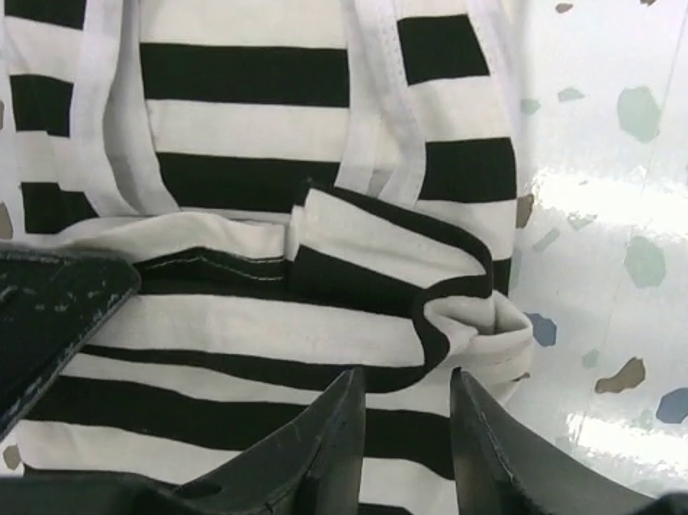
**Question:** Would the hand remain short of the striped cloth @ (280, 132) following a 6 in forward move along its axis?
1) No
2) Yes
**Answer:** 1)

**Question:** Does the end effector need a leftward or rightward shift to align with the striped cloth?
1) left
2) right
**Answer:** 1)

